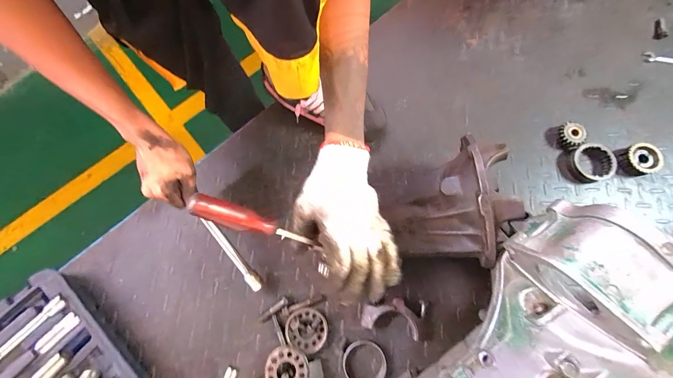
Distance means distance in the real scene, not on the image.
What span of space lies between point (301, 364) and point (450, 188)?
1.140 ft

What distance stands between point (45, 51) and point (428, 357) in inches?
26.02

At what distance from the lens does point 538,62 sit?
604mm

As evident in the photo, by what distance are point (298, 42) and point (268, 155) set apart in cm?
32.4

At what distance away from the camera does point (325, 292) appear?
20.13 inches

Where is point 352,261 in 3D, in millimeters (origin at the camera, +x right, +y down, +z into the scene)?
(17, 81, 331)

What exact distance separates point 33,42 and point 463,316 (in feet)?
2.244

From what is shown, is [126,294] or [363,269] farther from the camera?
[126,294]

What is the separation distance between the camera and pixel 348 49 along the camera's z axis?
0.367 m

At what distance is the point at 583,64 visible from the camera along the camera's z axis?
59.5 cm

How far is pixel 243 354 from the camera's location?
48.9 cm

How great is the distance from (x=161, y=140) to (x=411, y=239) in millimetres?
389

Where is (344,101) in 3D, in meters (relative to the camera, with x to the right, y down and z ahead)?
(0.010, -0.108, 0.367)

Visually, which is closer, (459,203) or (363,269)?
(363,269)

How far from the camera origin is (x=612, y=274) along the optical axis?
0.849 ft

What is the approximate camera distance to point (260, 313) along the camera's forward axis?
50.5 centimetres

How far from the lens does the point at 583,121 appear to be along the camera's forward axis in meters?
0.565

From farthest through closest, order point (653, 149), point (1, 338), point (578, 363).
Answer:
point (653, 149), point (1, 338), point (578, 363)

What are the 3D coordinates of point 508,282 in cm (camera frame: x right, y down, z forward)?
(21.7, 11.8, 37.5)

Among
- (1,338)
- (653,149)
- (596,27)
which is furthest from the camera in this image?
(596,27)

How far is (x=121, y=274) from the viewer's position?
52.2 cm

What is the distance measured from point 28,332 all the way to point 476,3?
1.025 metres

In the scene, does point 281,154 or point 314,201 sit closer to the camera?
point 314,201
